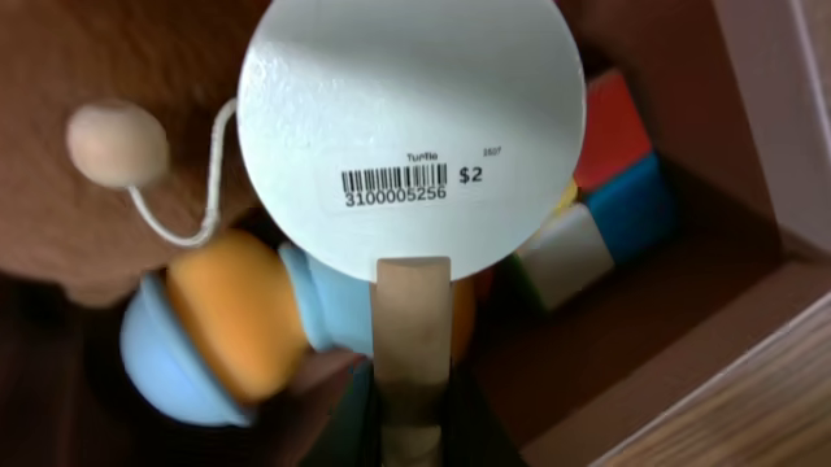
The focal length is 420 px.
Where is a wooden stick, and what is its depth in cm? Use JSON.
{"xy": [405, 352], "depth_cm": 7.9}
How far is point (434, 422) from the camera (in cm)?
8.2
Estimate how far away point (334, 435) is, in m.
0.06
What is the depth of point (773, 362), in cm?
21.4
